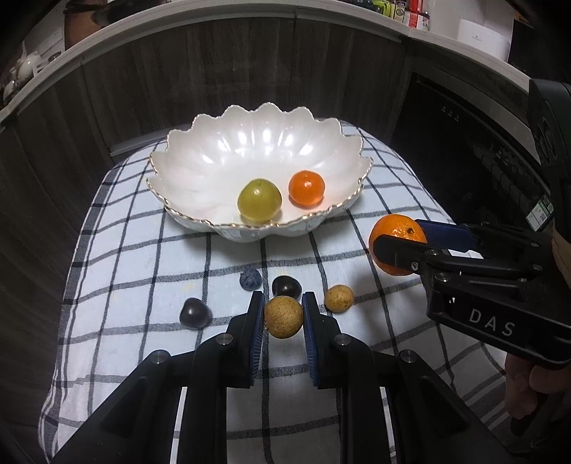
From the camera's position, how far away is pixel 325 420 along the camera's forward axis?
136 mm

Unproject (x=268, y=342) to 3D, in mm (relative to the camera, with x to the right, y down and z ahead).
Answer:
(-13, 87, 179)

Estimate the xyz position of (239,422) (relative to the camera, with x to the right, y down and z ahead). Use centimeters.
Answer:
(-3.5, 14.7, 13.3)

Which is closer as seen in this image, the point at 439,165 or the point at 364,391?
the point at 364,391

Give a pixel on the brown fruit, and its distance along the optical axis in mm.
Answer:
(283, 316), 107 mm

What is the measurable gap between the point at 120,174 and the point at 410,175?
1.763 ft

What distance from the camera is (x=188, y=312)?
171 millimetres

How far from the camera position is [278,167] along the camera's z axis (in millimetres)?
322

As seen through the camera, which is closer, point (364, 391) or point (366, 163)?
point (364, 391)

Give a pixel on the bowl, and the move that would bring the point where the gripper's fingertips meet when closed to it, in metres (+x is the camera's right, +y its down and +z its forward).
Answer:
[214,168], offset (-0.105, -0.150, 0.183)

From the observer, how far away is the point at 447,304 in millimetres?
67

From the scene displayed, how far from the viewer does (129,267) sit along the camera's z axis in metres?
0.21

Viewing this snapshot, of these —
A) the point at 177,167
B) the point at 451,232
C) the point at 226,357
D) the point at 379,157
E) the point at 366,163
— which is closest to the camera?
the point at 226,357

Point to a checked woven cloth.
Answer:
(136, 257)

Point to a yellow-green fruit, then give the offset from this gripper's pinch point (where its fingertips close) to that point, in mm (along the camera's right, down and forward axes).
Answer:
(259, 199), offset (-23, -80, 91)

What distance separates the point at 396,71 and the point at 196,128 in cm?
67.4

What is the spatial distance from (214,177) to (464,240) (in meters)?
0.31

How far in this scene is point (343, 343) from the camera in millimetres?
72

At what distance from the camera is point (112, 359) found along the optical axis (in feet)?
0.48

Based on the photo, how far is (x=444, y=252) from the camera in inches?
3.73

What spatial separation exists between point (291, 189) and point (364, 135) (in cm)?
28.1
